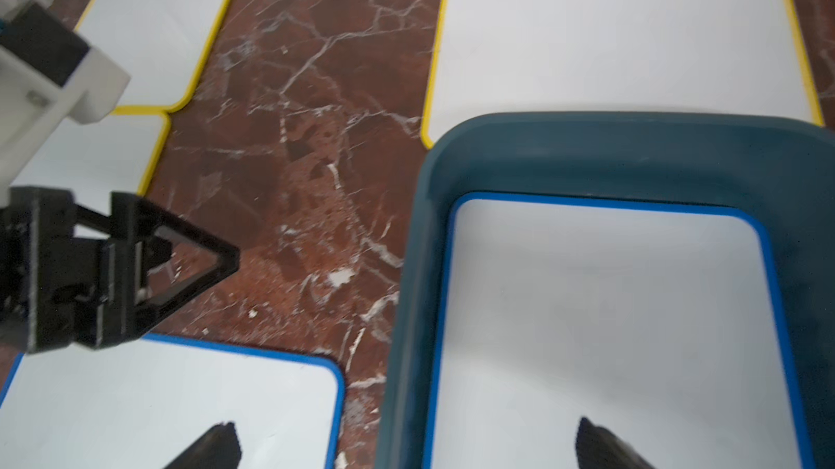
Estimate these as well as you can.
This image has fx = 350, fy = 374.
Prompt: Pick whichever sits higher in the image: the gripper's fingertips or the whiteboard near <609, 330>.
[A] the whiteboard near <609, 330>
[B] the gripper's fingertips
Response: A

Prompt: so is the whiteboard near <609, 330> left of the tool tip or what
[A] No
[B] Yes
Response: A

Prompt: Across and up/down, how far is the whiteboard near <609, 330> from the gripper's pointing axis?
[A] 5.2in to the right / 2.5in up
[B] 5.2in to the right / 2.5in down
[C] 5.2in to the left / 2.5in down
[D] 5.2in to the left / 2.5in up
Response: B

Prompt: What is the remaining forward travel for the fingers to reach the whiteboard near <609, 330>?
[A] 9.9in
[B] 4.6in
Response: B

